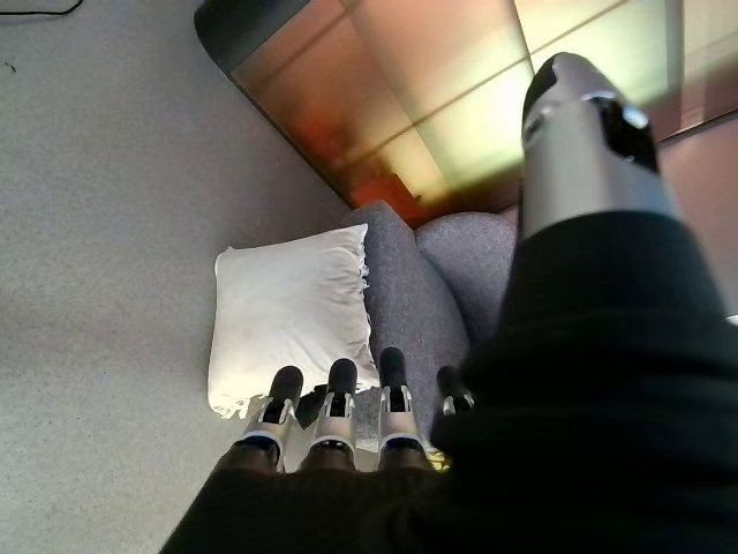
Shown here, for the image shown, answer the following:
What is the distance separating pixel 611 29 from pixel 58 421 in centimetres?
177.8

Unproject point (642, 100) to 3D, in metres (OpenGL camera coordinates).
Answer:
(1.032, 0.669, -1.323)

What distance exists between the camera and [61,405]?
24.69 inches

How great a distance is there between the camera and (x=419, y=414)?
31.66 inches

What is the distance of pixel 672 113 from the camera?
135.5 cm

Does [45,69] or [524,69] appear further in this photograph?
[524,69]

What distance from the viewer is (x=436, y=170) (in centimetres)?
156.1

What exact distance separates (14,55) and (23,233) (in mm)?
401

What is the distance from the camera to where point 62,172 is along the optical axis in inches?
29.32

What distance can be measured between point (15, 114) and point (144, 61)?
1.307 feet

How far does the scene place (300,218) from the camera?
1332 mm

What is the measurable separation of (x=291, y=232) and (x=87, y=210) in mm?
611

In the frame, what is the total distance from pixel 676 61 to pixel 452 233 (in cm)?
100.9

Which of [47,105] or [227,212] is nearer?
[47,105]

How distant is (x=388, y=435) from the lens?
112 mm

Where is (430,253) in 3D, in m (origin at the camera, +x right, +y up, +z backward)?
(0.208, 0.088, -1.149)

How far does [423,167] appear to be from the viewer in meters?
1.550

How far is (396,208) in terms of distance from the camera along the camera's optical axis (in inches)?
67.69

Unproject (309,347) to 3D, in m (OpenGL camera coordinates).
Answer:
(-0.120, -0.142, -0.740)

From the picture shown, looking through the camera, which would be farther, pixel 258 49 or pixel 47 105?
pixel 258 49

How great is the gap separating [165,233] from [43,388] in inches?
16.41
